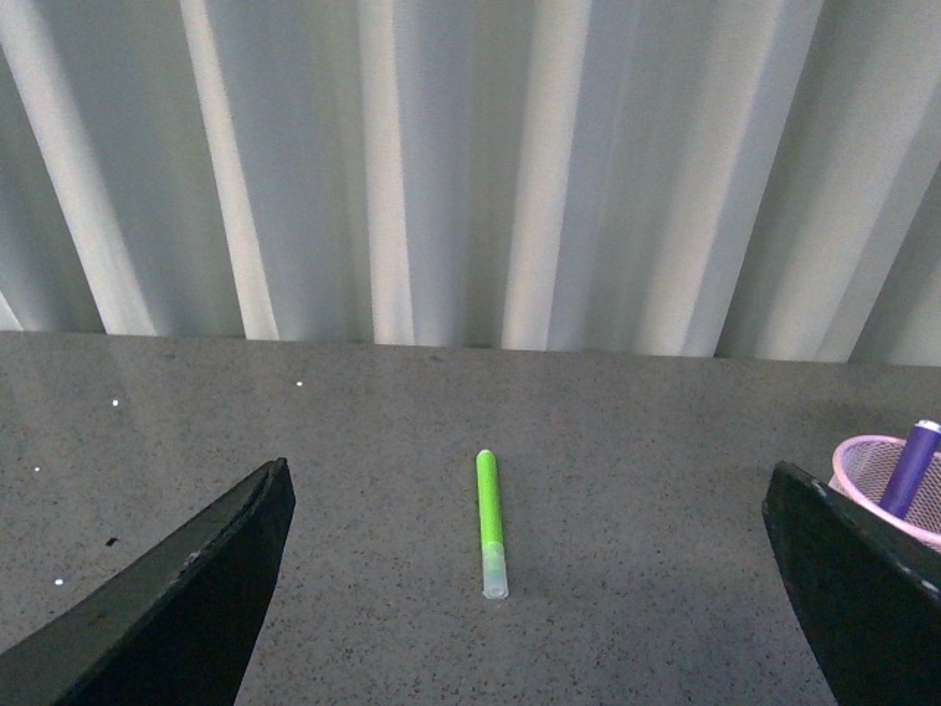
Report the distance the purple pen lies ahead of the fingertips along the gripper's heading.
226 mm.
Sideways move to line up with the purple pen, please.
289 mm to the right.
